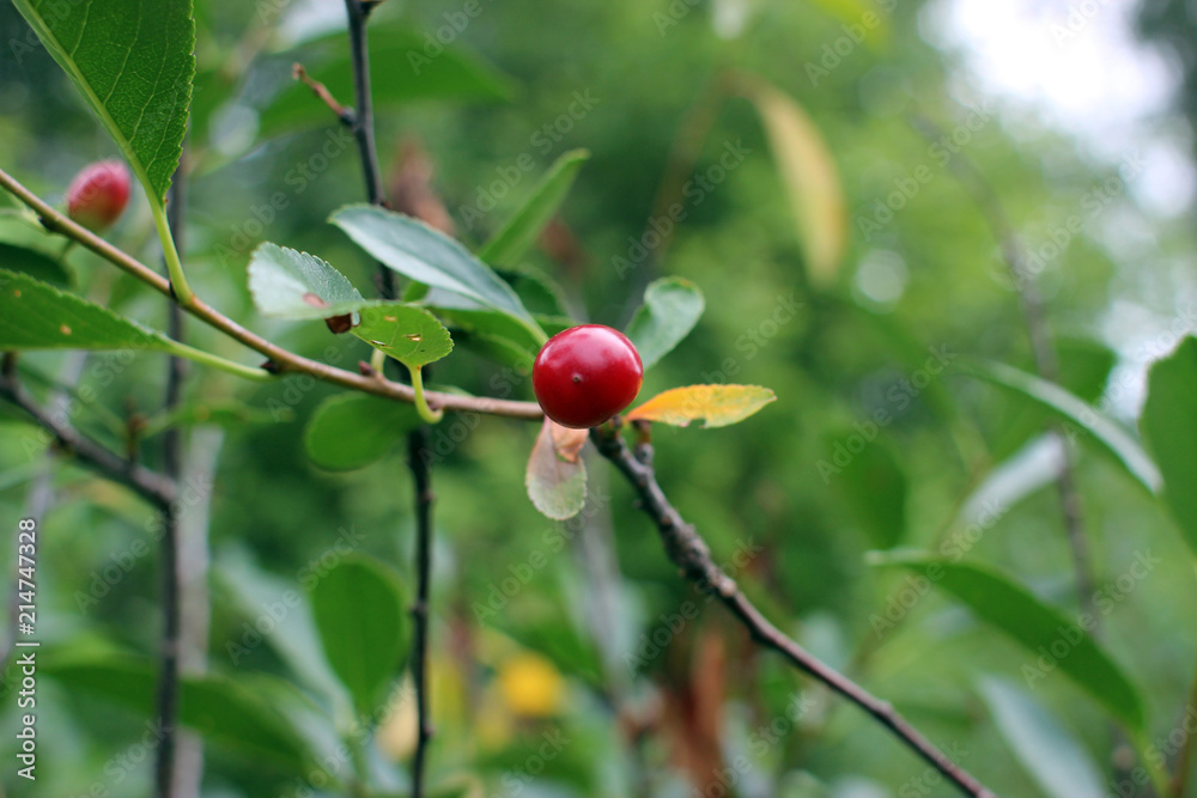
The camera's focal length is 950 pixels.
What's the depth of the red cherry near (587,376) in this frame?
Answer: 11.1 centimetres
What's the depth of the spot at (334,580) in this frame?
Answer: 18.6 centimetres
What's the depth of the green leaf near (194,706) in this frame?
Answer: 19.1 centimetres
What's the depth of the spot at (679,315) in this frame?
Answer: 13.6 centimetres
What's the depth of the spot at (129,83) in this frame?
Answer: 11.3 centimetres
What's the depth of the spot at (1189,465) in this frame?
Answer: 14.9 centimetres
